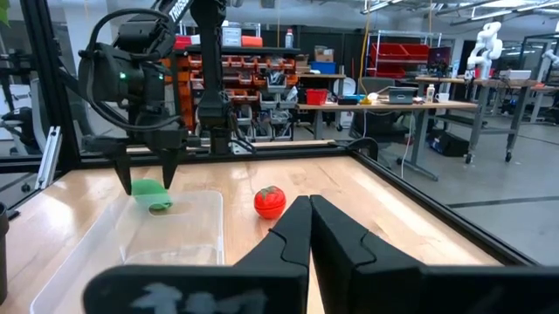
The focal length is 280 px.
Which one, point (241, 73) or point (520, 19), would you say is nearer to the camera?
point (241, 73)

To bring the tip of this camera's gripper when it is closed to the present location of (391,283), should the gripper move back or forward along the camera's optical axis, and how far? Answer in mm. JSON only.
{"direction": "back", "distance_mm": 66}

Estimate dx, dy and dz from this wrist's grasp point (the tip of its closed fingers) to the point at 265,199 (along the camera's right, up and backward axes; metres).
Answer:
(-0.035, -0.047, -0.337)

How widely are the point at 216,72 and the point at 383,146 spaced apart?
2424 millimetres

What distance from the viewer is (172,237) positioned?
41.2cm

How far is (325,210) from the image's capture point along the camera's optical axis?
0.288 ft

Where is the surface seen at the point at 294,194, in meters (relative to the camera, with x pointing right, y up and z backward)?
(0.026, -0.070, -0.550)

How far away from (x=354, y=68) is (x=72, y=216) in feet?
12.293

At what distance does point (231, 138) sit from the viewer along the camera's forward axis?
0.739 m

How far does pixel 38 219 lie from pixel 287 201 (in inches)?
16.11

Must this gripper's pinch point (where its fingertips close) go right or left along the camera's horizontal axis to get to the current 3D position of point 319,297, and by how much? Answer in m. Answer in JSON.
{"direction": "right", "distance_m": 0.031}

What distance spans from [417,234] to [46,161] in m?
0.714

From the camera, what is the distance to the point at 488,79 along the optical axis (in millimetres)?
2643

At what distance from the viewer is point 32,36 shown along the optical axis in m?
0.555

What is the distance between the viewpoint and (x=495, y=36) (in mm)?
2541

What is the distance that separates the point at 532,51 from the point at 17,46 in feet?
21.842

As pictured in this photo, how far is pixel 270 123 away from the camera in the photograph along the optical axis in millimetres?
2180

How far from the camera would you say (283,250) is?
6.3cm

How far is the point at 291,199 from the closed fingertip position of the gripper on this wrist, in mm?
422

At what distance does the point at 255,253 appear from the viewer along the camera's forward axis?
62 mm

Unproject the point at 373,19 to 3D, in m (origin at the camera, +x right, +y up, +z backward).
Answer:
(1.432, 2.158, -4.374)

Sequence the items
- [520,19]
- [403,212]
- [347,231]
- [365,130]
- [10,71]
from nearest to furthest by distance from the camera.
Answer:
[347,231] → [403,212] → [365,130] → [10,71] → [520,19]

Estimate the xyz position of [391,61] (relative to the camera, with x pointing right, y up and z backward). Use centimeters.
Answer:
(137.5, 120.4, -350.7)

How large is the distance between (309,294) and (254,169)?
0.382m

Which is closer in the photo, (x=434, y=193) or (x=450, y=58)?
(x=434, y=193)

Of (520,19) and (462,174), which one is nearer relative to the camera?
(462,174)

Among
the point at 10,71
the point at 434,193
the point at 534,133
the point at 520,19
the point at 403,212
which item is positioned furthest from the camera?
the point at 520,19
